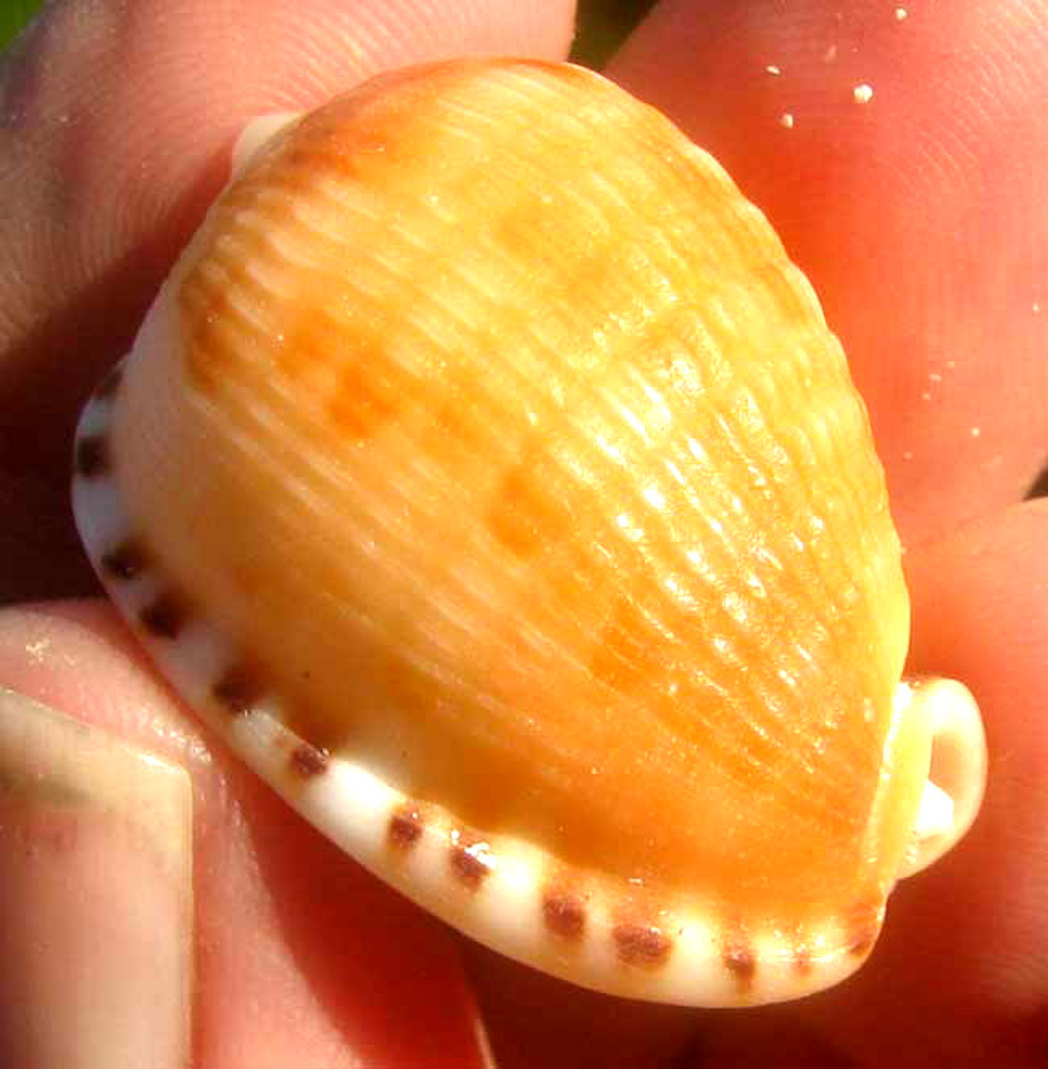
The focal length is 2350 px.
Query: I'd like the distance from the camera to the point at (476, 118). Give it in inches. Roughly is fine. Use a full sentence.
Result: The camera sees the point at (476, 118) at a depth of 4 in.
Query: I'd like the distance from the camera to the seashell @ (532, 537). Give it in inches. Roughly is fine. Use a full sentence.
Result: The camera sees the seashell @ (532, 537) at a depth of 3 in.
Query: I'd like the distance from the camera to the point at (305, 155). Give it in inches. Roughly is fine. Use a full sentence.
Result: The camera sees the point at (305, 155) at a depth of 4 in.
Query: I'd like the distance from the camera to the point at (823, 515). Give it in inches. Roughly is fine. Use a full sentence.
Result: The camera sees the point at (823, 515) at a depth of 3 in.
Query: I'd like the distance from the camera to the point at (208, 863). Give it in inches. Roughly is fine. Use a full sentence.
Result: The camera sees the point at (208, 863) at a depth of 4 in.
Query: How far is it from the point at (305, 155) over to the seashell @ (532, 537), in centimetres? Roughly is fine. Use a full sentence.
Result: The actual distance between the point at (305, 155) and the seashell @ (532, 537) is close to 2 cm.
